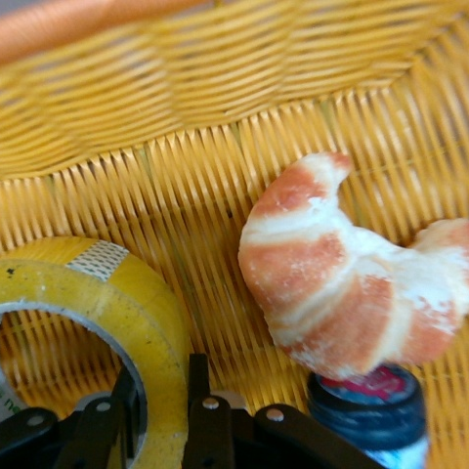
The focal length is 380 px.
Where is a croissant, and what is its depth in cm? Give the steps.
Position in the image: (346, 283)
Edges: (247, 220), (456, 330)
Size in pixels = sqrt((456 - 247)^2 + (330 - 220)^2) = 236 px
Physical size: about 9.0 cm
Depth = focal length * physical size / size in pixels = 380 * 9.0 / 236 = 14.5 cm
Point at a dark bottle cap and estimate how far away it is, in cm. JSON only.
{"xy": [369, 405], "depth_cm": 15.4}
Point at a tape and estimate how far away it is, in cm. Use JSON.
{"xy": [62, 294], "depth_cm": 12.2}
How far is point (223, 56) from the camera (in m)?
0.132
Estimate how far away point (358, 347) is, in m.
0.140
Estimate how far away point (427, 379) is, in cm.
18.8
